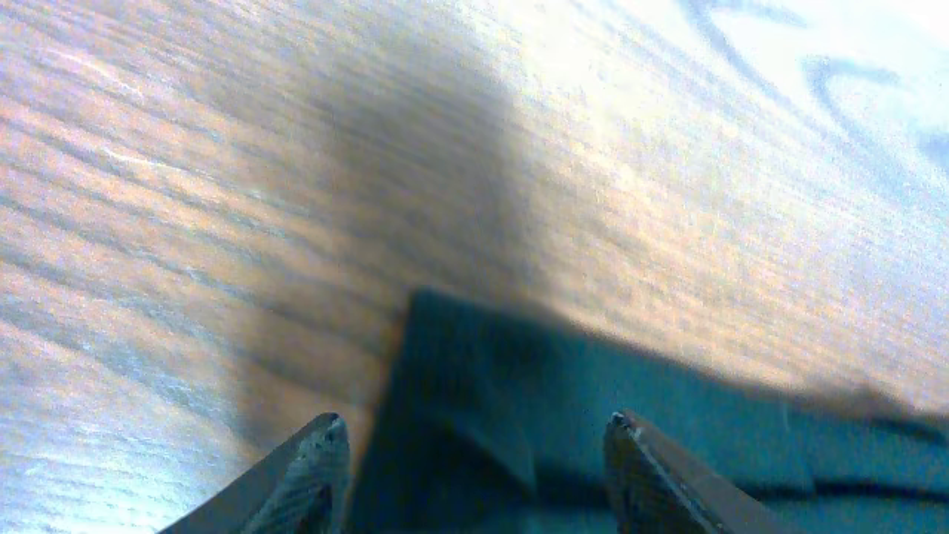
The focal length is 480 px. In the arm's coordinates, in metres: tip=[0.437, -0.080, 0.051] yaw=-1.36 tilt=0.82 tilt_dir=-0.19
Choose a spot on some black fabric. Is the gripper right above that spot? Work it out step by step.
Black fabric: at (509, 390)
Where the gripper would land: (400, 426)
Error right in the picture ≈ 0.037 m
Error up in the picture ≈ 0.011 m
Picture right, in the arm's axes = (cos(yaw), sin(yaw)) = (cos(-1.36), sin(-1.36)) = (0.209, -0.978)
Picture up, in the arm's axes = (-sin(yaw), cos(yaw)) = (0.978, 0.209)
Move = error right × picture right + error up × picture up = 0.037 × (0.209, -0.978) + 0.011 × (0.978, 0.209) = (0.018, -0.034) m
Goal = tip + move = (0.437, -0.080) + (0.018, -0.034) = (0.455, -0.114) m
Distance to move = √(0.018² + (-0.034)²) = 0.038 m
Lined up (within 0.02 m)? 0.038 ≥ 0.02, so no
